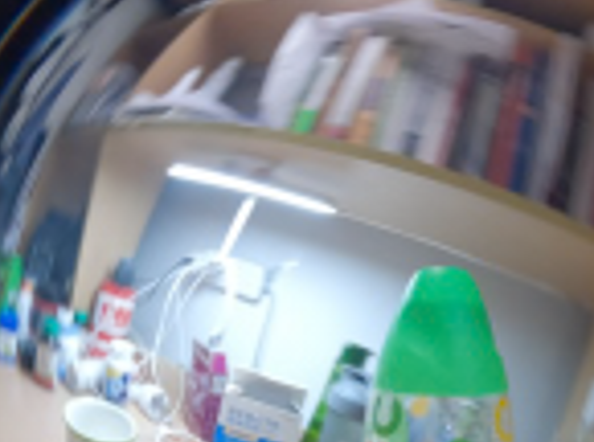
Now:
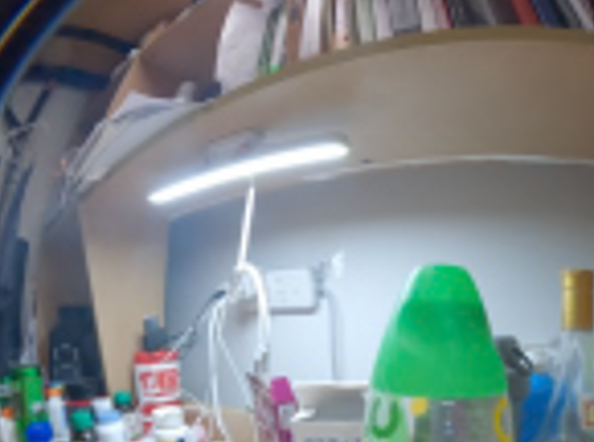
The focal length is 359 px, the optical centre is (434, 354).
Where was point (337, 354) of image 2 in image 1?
[263, 345]
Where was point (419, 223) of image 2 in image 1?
[363, 266]
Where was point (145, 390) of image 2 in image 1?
[102, 318]
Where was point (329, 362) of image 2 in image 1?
[254, 350]
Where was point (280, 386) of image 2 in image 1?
[218, 360]
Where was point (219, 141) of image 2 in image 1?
[243, 156]
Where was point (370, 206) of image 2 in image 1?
[331, 237]
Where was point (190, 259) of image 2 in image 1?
[170, 213]
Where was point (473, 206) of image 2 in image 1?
[408, 268]
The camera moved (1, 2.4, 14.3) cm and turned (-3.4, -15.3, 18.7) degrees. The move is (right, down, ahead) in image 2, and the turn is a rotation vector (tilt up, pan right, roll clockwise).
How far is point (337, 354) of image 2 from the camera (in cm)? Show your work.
Match in image 1: (263, 345)
Lens distortion: too large to triangulate
Depth by eye ≈ 62.1 cm
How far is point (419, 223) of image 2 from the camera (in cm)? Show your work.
Match in image 1: (363, 266)
Lens distortion: too large to triangulate
Depth by eye ≈ 57.1 cm
